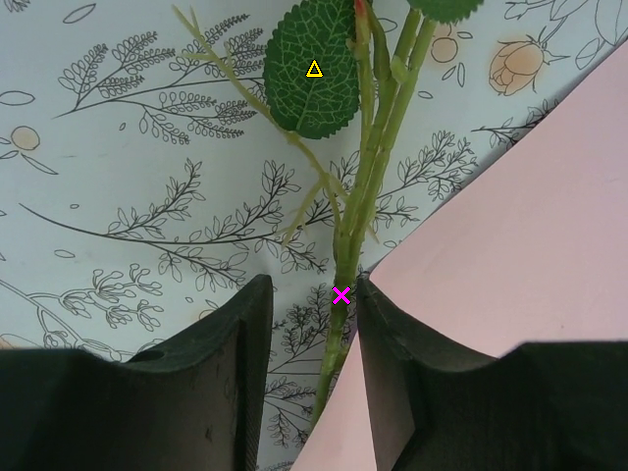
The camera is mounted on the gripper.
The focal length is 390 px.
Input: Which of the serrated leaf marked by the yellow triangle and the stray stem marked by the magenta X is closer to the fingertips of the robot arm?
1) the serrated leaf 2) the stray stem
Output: 2) the stray stem
